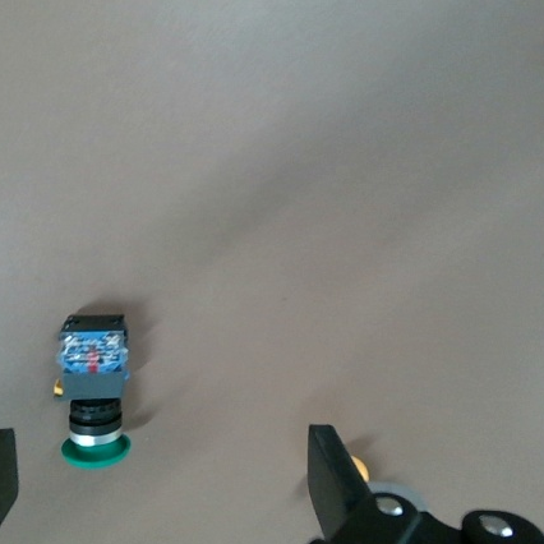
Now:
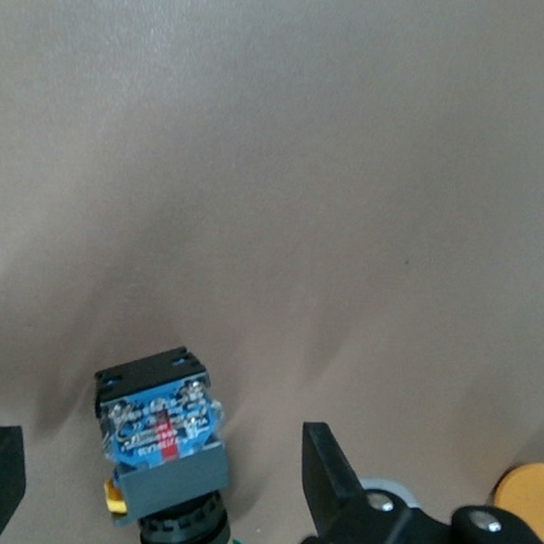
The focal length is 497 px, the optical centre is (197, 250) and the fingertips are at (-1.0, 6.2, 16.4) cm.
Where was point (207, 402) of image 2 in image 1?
[119, 348]
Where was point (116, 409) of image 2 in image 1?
[69, 337]
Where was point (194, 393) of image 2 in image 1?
[114, 341]
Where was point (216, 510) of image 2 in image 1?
[113, 410]
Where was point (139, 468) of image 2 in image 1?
[73, 372]
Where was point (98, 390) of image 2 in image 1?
[64, 325]
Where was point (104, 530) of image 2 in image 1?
[49, 401]
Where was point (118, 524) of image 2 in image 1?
[56, 400]
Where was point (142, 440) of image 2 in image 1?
[79, 358]
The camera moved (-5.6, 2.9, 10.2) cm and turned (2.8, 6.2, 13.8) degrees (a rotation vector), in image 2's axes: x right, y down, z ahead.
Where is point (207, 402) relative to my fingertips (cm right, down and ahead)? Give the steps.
Match in image 1: (119, 348)
Lens distortion: small
With the camera's turn undone = (119, 348) rotated by (-2.8, -6.2, -13.8) degrees = (92, 399)
Disparity in x = 92 - 207 = -115 px
Pixels from centre = 92 - 197 = -105 px
Depth = (focal length · move right - pixels from centre · move ahead) / disparity = (497 · (-5.6) - (-105) · 10.2) / (-115) = (-2783.2 - (-1071)) / (-115) = -1712.2 / (-115) = 14.9 cm
Right of the camera = (x - centre x) · depth / focal length = (207 - 197) · 14.9 / 497 = 0.3 cm
Down from the camera = (y - centre y) · depth / focal length = (402 - 250) · 14.9 / 497 = 4.6 cm
Offset = (right, down, depth) - fingertips = (0.3, 4.6, 14.9) - (-1.0, 6.2, 16.4) = (1.3, -1.6, -1.5) cm
Is that point where the fingertips would close? maybe
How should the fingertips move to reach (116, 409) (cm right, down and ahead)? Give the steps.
Match in image 1: (69, 337)
Lens distortion: small
With the camera's turn undone = (69, 337) rotated by (-2.8, -6.2, -13.8) degrees = (37, 401)
Disparity in x = 37 - 116 = -79 px
Pixels from centre = 37 - 197 = -160 px
Depth = (focal length · move right - pixels from centre · move ahead) / disparity = (497 · (-5.6) - (-160) · 10.2) / (-79) = (-2783.2 - (-1632)) / (-79) = -1151.2 / (-79) = 14.6 cm
Right of the camera = (x - centre x) · depth / focal length = (116 - 197) · 14.6 / 497 = -2.4 cm
Down from the camera = (y - centre y) · depth / focal length = (409 - 250) · 14.6 / 497 = 4.7 cm
Offset = (right, down, depth) - fingertips = (-2.4, 4.7, 14.6) - (-1.0, 6.2, 16.4) = (-1.4, -1.5, -1.8) cm
Is that point where the fingertips would close? maybe
